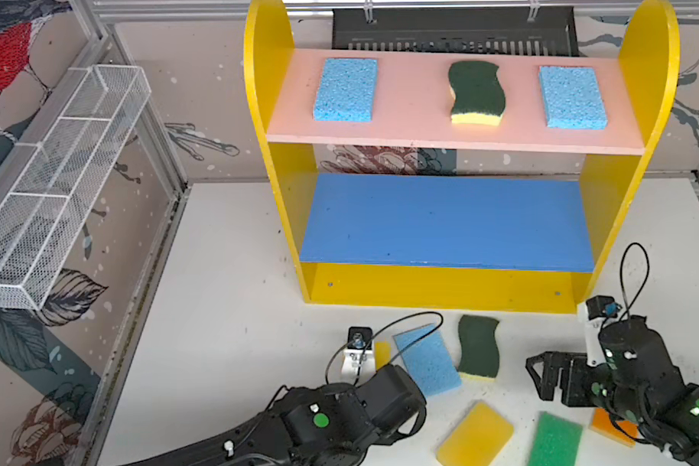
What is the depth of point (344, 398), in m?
0.612
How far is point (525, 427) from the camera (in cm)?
88.2
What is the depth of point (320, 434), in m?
0.546
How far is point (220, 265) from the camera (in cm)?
109.1
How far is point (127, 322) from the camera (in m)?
1.066
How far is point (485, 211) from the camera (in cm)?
98.7
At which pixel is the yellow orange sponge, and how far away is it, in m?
(478, 435), 0.877 m
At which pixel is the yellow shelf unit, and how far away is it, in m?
(477, 239), 0.942 m
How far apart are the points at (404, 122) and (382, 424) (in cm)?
37.7
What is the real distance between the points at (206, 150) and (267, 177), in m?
0.506
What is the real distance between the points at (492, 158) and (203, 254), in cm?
64.7
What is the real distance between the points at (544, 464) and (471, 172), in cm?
65.4
